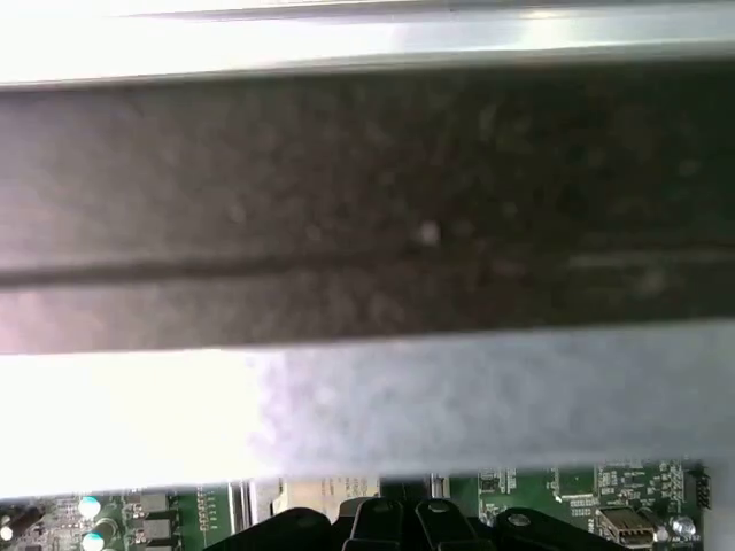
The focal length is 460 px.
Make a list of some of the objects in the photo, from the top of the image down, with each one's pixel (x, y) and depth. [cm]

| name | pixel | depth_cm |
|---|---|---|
| silver metal bar | [237, 490] | 17.1 |
| green circuit board | [585, 498] | 17.7 |
| green circuit board | [195, 519] | 17.5 |

